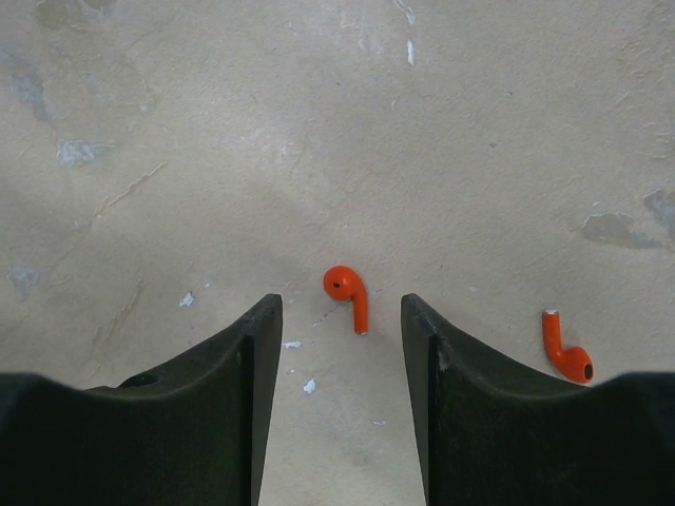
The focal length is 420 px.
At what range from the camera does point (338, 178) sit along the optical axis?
0.607 feet

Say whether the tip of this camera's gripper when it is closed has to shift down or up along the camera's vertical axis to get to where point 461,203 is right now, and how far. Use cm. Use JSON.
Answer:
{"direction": "up", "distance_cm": 4.0}

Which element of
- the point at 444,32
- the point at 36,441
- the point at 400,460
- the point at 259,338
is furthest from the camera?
the point at 400,460

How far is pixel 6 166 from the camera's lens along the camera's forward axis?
19.8cm

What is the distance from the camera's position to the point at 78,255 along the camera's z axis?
0.654 feet

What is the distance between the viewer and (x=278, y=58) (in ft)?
0.597

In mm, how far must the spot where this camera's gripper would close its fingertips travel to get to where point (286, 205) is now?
61

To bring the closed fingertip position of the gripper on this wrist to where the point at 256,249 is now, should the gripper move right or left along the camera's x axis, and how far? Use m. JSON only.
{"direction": "left", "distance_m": 0.039}

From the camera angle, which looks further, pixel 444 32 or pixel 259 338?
pixel 444 32

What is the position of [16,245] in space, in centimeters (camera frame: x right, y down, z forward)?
(-16.2, -0.7, 20.2)

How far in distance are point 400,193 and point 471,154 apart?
3.5 cm

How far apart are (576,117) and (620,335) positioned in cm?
9.7

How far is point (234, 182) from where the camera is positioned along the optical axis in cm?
18.9

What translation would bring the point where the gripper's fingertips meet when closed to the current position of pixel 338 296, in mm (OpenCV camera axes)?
(-2, 1, 34)

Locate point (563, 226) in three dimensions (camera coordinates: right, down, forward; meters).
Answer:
(0.095, -0.014, 0.179)

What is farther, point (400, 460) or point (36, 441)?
point (400, 460)

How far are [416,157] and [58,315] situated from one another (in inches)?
7.46

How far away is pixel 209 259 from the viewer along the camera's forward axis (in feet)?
0.636

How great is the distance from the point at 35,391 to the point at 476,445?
5.8cm

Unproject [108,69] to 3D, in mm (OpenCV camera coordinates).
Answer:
(-109, -87, 189)

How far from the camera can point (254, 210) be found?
0.190 m

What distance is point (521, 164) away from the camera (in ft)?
0.583

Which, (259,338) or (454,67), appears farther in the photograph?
(454,67)

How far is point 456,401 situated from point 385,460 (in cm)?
14.0

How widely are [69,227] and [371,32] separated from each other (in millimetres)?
168

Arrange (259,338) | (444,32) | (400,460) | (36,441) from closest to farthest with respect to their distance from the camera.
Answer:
(36,441) → (259,338) → (444,32) → (400,460)

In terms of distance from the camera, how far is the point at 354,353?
0.631 ft
